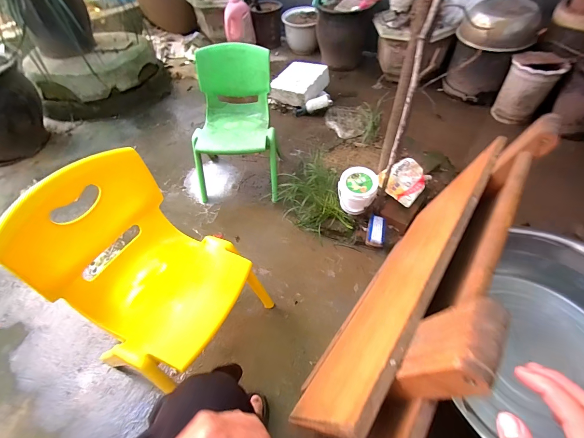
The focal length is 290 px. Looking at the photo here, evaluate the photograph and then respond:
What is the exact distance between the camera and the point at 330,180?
1085 millimetres

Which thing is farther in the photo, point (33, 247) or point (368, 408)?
point (33, 247)

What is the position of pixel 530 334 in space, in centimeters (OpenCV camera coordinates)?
(66.3, 32.0, 81.1)

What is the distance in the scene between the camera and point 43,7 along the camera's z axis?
134.4 centimetres

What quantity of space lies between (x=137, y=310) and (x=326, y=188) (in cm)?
71.9

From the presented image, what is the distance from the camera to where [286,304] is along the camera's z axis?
88.4 cm

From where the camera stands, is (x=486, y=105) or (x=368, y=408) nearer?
(x=368, y=408)

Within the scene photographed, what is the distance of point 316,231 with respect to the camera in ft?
3.373

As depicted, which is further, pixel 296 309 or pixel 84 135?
pixel 84 135

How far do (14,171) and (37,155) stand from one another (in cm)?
12.2

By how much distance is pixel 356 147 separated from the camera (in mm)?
1325

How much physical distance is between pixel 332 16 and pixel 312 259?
4.899 feet

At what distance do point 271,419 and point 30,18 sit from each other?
1.850 m

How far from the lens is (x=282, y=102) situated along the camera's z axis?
1.595 meters

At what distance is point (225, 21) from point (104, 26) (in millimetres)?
884

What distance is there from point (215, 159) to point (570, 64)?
1588 mm

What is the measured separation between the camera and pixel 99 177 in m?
0.553

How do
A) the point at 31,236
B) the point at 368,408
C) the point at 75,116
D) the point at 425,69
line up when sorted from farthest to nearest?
the point at 425,69 → the point at 75,116 → the point at 31,236 → the point at 368,408

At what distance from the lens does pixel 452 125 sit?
1.695m

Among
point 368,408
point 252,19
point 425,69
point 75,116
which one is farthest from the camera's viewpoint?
point 252,19

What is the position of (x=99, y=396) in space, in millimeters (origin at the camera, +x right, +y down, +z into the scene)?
(-483, 446, 732)

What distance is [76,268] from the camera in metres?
0.563

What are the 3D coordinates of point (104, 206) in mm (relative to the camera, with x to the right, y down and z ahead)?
(-376, -25, 585)
